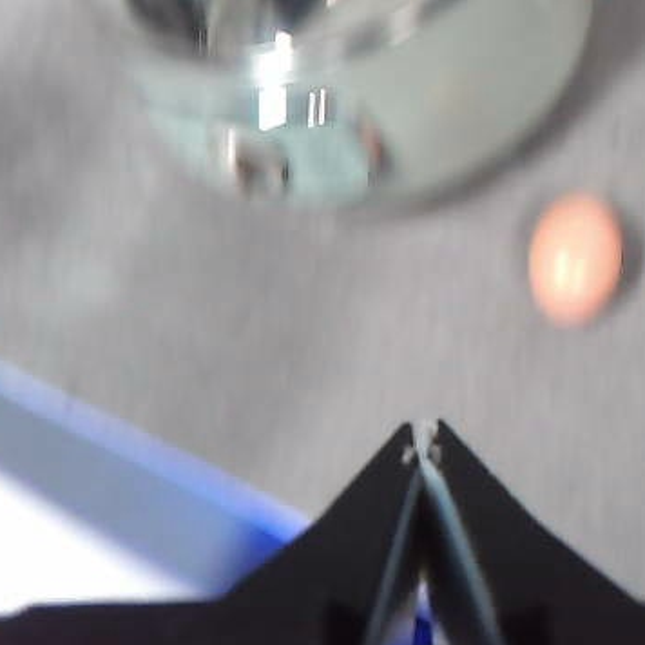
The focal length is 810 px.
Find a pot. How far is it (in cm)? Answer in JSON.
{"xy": [363, 51], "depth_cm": 32.7}
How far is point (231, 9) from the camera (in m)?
0.484
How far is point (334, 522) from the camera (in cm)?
9.5
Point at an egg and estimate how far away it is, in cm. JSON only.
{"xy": [577, 243], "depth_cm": 37.3}
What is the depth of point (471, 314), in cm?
41.4
